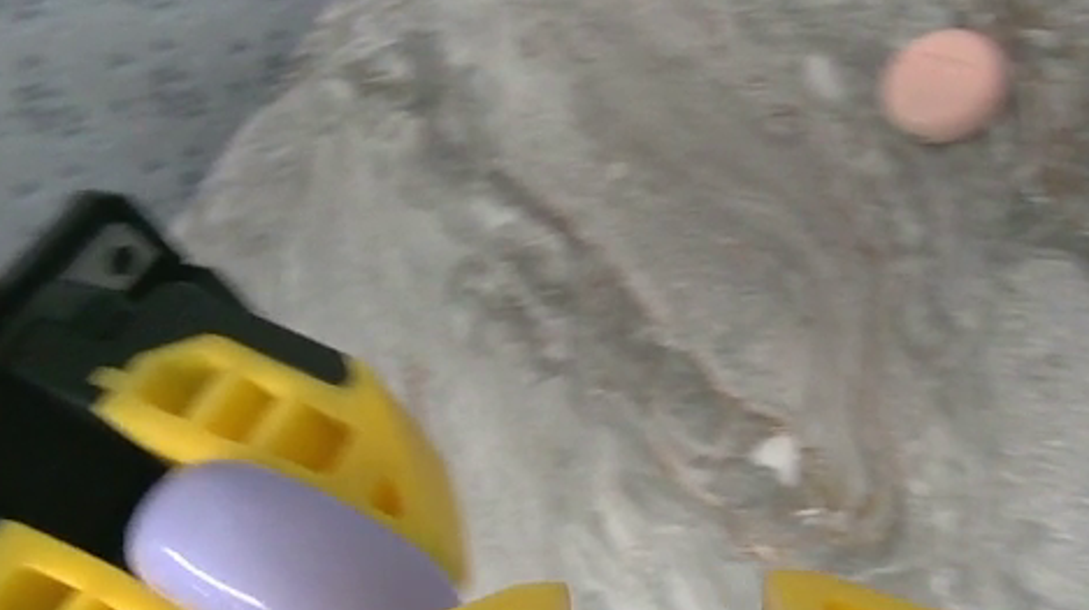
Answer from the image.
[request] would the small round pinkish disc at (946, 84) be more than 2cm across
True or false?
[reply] true
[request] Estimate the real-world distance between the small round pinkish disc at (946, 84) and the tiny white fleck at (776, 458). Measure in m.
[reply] roughly 0.165m
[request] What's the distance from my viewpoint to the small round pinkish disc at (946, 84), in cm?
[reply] Around 36.5cm.
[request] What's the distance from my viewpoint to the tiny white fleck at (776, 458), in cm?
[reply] Around 36.1cm.
